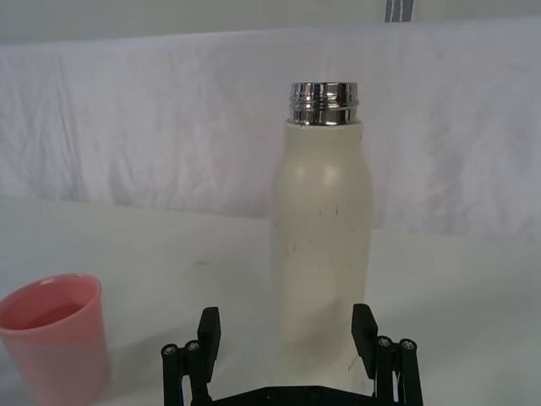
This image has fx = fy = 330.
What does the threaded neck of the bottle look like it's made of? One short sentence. It looks like polished metal.
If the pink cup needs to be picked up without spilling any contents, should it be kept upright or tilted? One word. Upright
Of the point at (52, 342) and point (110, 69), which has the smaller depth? the point at (52, 342)
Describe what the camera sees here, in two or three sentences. A tall cream bottle with a shiny open neck stands on a white surface, just beyond a pair of black gripper fingers. A pink cup sits at the left, partly cut off by the edge of the image. A white cloth hangs across the background.
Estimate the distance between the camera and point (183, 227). 56.6 centimetres
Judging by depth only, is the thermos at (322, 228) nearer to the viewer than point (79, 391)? yes
